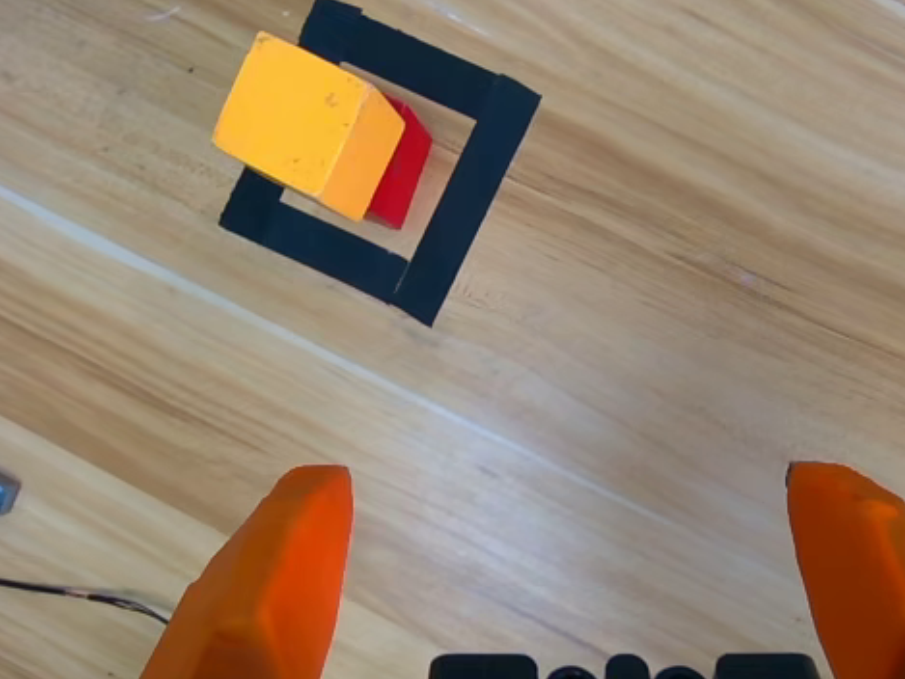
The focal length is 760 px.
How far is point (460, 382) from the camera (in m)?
0.313
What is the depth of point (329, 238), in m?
0.314
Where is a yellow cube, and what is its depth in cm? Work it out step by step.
Location: (301, 122)
Endpoints: (282, 182), (339, 69)
Size in pixels = √((339 - 282)² + (182 - 69)²) = 127 px
Actual size ≈ 3.8 cm
Depth = focal length · actual size / size in pixels = 760 · 3.8 / 127 = 22.7 cm
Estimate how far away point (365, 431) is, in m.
0.318
